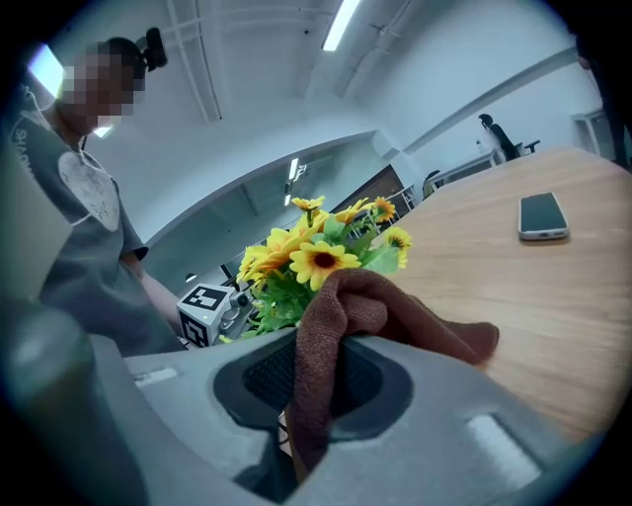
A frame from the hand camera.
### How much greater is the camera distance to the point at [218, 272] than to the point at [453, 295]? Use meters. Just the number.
5.59

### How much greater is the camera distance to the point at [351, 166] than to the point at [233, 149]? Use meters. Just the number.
2.21

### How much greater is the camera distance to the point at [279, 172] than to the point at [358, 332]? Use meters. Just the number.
4.40

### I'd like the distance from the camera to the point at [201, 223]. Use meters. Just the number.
4.78

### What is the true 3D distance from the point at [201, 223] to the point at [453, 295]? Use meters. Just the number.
6.63

